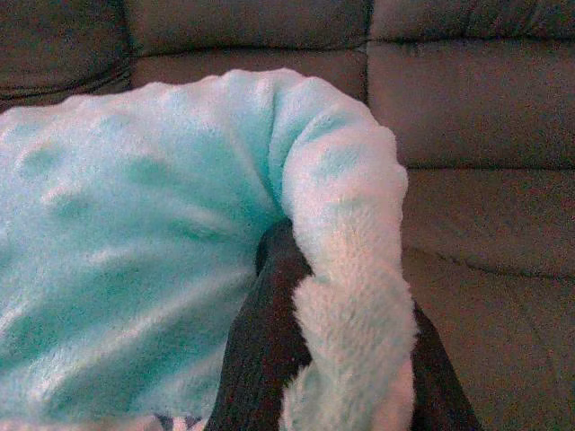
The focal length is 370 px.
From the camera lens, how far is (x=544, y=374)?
0.401m

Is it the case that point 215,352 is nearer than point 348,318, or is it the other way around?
point 348,318

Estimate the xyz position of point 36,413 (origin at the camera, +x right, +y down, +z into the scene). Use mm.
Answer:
(-48, 38, 70)

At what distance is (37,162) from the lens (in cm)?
8.8

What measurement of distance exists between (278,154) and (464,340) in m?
0.411

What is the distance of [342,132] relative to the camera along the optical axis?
9.2 cm

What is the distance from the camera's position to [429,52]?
0.762 meters

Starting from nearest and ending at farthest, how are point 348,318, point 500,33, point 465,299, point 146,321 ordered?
point 348,318, point 146,321, point 465,299, point 500,33

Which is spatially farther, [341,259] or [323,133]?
[323,133]

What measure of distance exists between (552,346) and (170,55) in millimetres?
869

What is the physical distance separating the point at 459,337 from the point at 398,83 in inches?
21.45

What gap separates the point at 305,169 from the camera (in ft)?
0.279

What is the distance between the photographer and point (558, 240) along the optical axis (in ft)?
1.849

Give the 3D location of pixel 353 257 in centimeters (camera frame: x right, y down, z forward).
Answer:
(1.1, 0.8, 6.1)

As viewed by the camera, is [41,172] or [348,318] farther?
[41,172]

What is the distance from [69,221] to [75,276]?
13mm

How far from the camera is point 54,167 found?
88mm

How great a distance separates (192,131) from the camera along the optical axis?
9.9 centimetres

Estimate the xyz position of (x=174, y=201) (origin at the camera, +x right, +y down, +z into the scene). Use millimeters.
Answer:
(-29, -3, 93)

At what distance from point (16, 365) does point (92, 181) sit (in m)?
0.041

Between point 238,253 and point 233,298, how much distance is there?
0.013m

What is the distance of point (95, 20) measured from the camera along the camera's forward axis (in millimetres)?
784

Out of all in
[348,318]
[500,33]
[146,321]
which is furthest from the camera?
[500,33]
